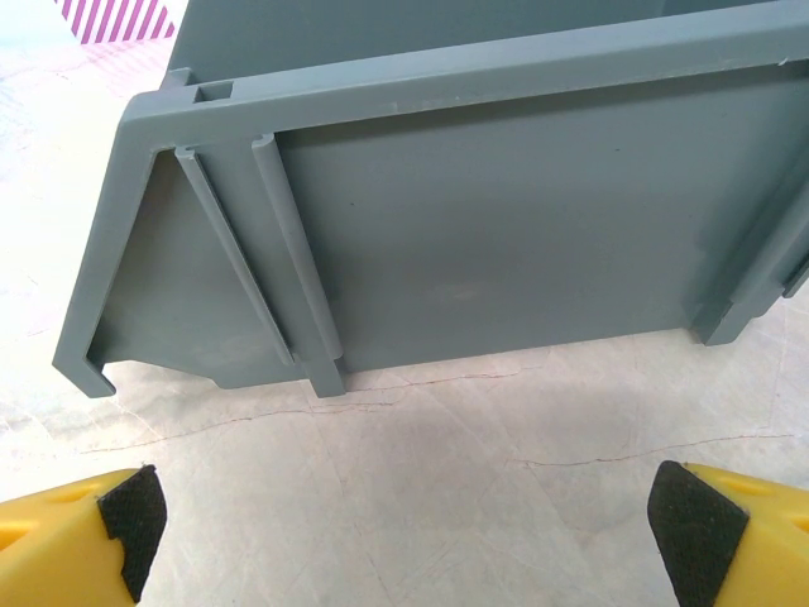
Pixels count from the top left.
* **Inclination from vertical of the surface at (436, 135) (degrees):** 1 deg
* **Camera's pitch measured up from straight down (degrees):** 39 deg
